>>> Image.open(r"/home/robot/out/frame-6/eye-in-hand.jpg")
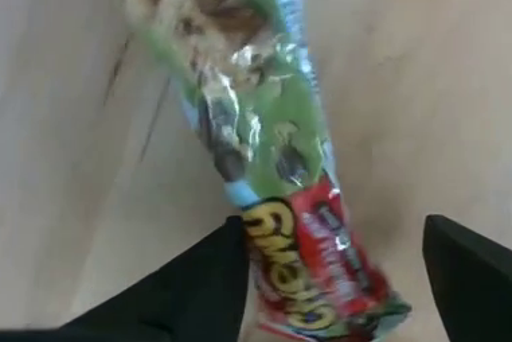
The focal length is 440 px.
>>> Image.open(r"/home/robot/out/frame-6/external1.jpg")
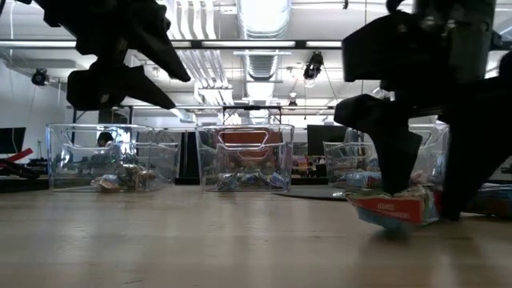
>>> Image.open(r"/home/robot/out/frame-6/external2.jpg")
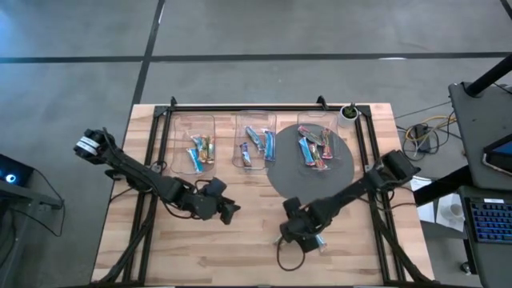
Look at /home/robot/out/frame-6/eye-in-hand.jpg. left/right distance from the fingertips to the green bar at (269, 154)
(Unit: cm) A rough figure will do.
2 cm left
